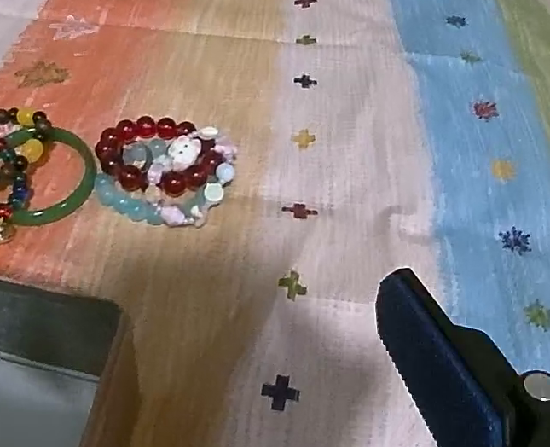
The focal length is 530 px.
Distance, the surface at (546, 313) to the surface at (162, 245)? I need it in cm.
That's roughly 21.7 cm.

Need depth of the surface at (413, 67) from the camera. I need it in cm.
39.2 cm from the camera.

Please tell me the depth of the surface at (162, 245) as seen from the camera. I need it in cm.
Estimated at 27.2 cm.

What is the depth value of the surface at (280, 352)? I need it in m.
About 0.235 m.

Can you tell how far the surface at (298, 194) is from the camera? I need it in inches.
It's roughly 12.0 in from the lens.

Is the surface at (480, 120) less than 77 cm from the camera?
Yep.

